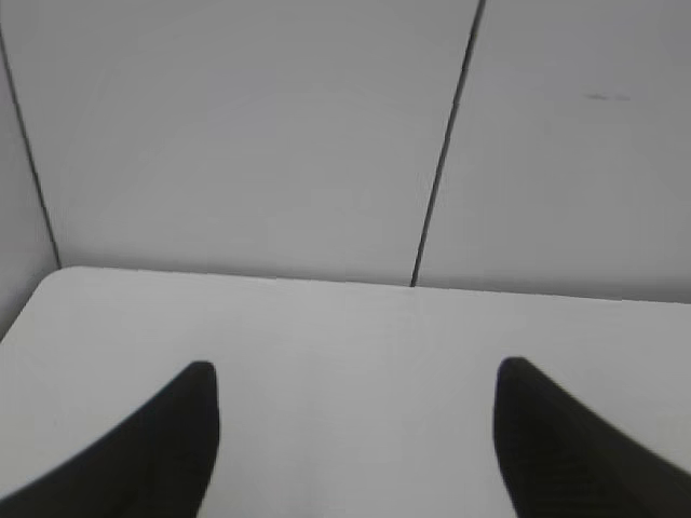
### Please determine how far apart the grey panelled wall seen at (271, 141) and the bare white table seen at (346, 336) are. Give it in cm.
19cm

### depth from camera for the bare white table seen at (346, 336)
Give it in cm.
47cm

### Hey, which is nearer the camera, the surface at (586, 410) or the surface at (201, 145)?
the surface at (586, 410)

### The surface at (143, 58) and the surface at (352, 254): which of them is farther from the lens?
the surface at (352, 254)

### Give the depth of the grey panelled wall seen at (271, 141) relative to the camera. Give it in cm.
47cm

### Which one is more in the foreground, the surface at (195, 154) or the surface at (320, 421)?
the surface at (320, 421)

### What's the range from the camera to the surface at (5, 241) in cm?
46cm

